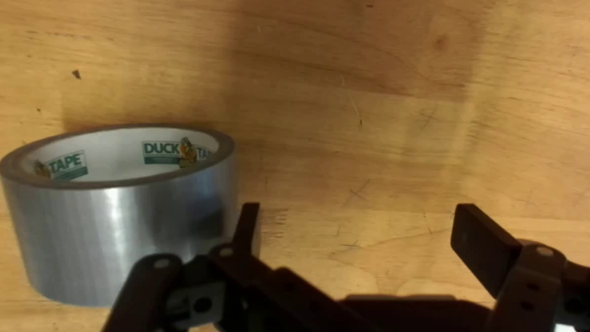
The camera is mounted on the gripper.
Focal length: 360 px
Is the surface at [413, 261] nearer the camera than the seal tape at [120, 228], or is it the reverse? seal tape at [120, 228]
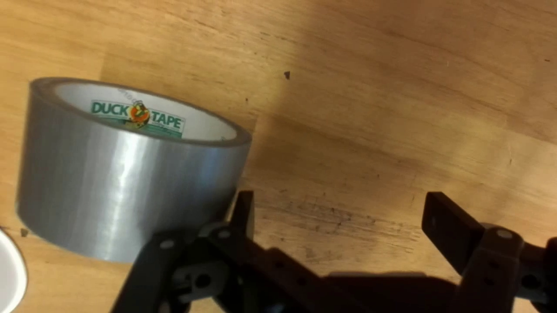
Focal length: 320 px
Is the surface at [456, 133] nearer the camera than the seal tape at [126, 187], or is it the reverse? seal tape at [126, 187]
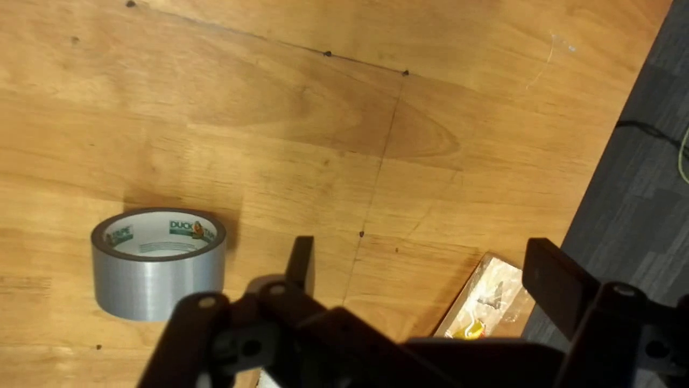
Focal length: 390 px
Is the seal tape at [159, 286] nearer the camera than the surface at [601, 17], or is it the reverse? seal tape at [159, 286]
